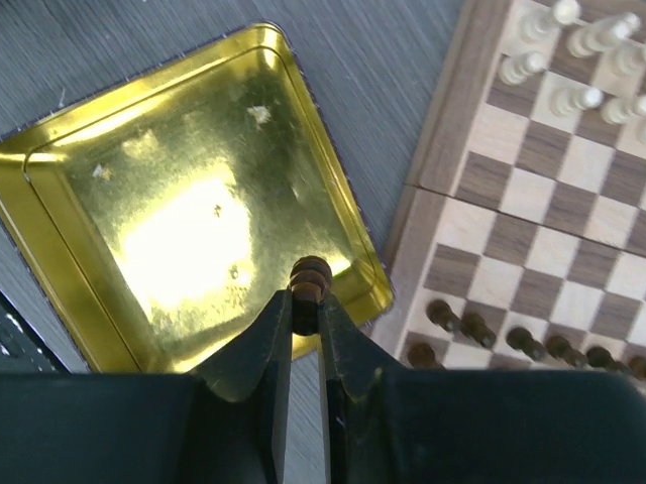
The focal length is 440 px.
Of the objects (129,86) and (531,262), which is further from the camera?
(531,262)

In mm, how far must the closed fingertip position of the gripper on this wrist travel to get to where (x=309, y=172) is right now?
141

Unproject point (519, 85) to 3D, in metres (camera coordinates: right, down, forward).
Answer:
(0.116, -0.093, 0.261)

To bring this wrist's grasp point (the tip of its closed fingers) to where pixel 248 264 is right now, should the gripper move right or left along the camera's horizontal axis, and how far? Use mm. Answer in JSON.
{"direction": "left", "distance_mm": 41}

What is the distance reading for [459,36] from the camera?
26.4 centimetres

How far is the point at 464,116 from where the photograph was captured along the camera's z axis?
260 mm

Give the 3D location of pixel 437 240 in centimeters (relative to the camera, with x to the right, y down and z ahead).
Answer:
(7.1, -0.1, 27.2)

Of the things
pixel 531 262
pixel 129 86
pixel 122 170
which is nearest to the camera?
pixel 129 86

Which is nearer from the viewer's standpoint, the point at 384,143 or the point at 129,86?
the point at 129,86

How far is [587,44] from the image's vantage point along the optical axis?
25.0 cm

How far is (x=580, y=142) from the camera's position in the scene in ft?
0.89

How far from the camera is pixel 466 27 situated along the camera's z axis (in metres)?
0.26

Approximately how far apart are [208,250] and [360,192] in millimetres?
105

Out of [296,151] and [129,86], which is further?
[296,151]

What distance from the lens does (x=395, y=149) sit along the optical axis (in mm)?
284

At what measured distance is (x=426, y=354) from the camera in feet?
0.92

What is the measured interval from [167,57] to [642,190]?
12.14 inches

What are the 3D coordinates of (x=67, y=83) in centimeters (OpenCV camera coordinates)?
(-15.1, -9.4, 25.3)

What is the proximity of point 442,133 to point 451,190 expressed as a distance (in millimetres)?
34

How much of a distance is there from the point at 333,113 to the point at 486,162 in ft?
0.32

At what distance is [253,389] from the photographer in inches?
2.57

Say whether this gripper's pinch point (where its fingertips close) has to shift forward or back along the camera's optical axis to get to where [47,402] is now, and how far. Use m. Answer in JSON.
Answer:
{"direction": "back", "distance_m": 0.118}

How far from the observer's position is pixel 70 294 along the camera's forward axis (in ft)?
0.79

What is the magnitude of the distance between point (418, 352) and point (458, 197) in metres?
0.10

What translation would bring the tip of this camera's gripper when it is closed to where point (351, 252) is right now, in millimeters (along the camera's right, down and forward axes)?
(26, -13, 138)

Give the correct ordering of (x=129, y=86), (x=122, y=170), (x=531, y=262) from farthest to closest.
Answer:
(x=531, y=262)
(x=122, y=170)
(x=129, y=86)

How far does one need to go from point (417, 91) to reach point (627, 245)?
17.1 cm
